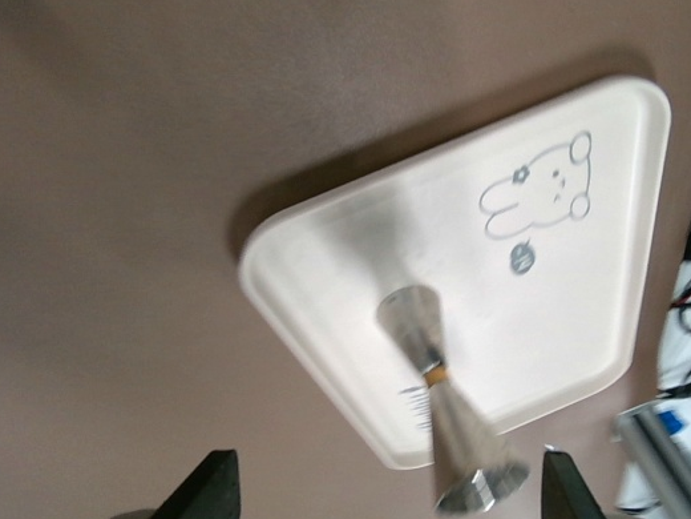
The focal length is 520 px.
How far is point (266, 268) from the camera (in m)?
0.250
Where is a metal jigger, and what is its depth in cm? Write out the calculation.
Pixel: (439, 403)
Edge pixels: (420, 285), (488, 508)
Size in the image = sqrt((488 - 420)**2 + (508 - 285)**2) = 233 px
Actual size ~ 12.3 cm
Depth = focal length * actual size / size in the image = 520 * 12.3 / 233 = 27.5 cm
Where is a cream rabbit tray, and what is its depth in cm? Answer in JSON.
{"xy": [592, 309], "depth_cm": 37.7}
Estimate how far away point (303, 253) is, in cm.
25.0
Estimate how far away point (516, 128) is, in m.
0.237
